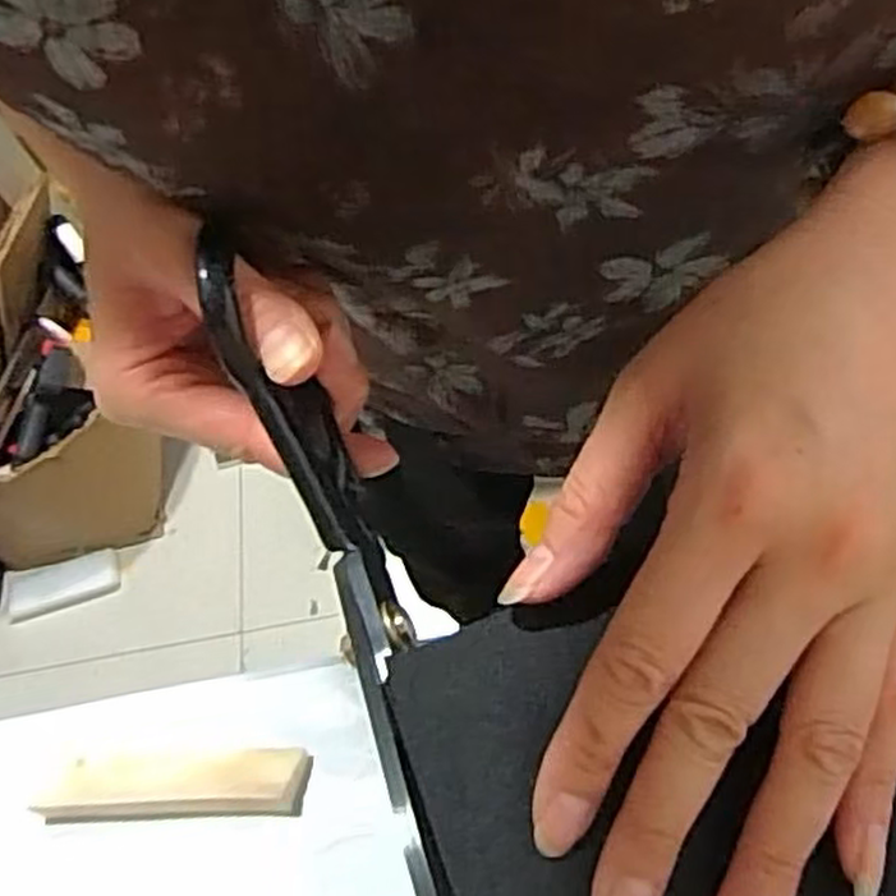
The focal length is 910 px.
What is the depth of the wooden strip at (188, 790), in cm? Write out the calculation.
Opposite edges: (42, 790), (310, 779)
Physical size ≈ 15.3 cm
Size in the image = √((310 - 42)² + (790 - 779)²) = 268 px
Depth = focal length × physical size / size in the image = 910 × 15.3 / 268 = 52.0 cm
